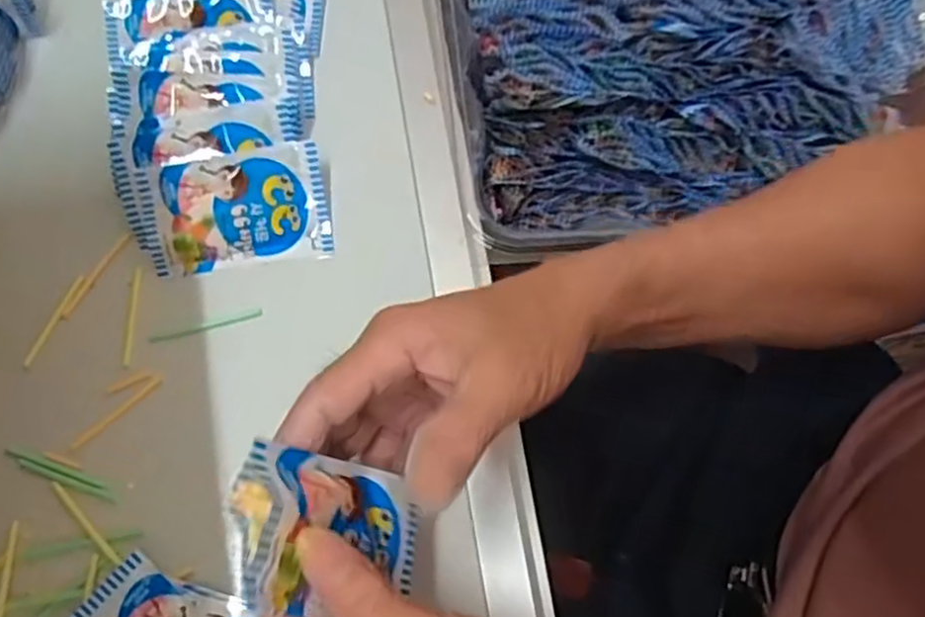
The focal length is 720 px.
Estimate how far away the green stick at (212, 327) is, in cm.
40.4
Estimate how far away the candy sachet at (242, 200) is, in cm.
41.1
